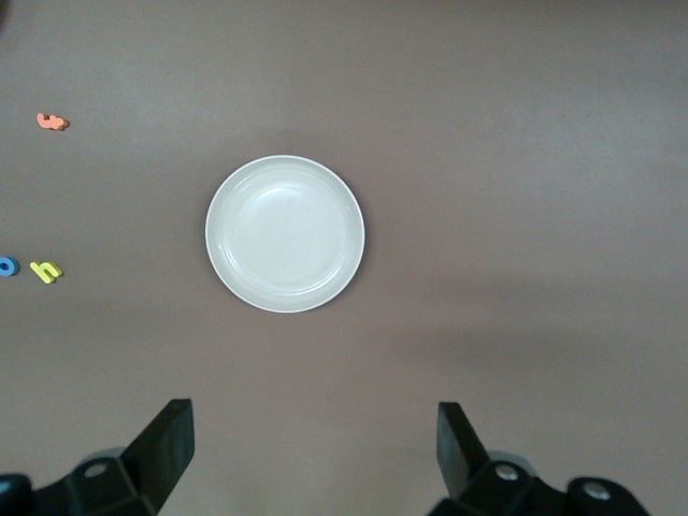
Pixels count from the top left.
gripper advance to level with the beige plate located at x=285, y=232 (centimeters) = 38.4
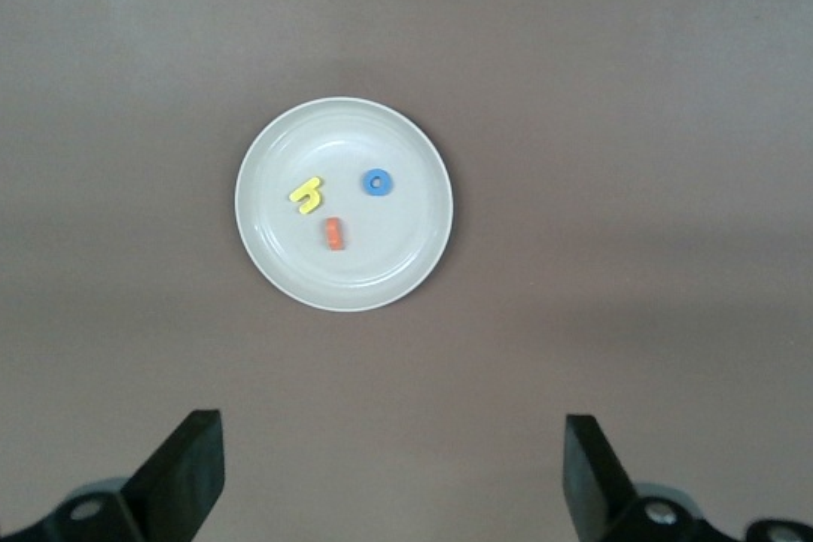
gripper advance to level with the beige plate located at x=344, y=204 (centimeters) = 39.2
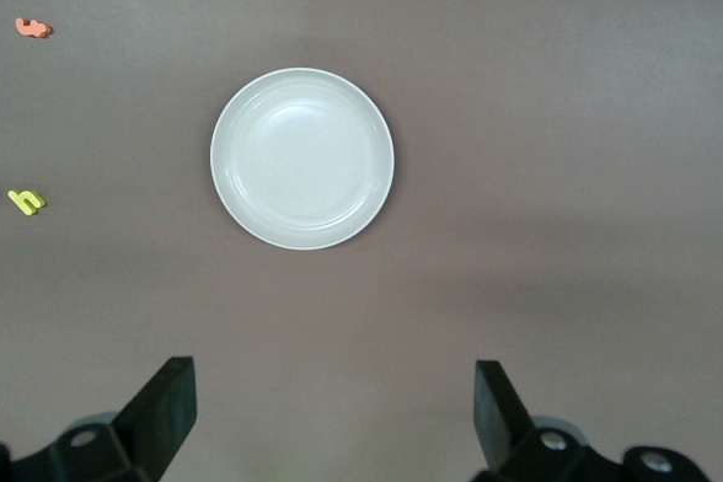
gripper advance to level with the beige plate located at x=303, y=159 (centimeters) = 38.1
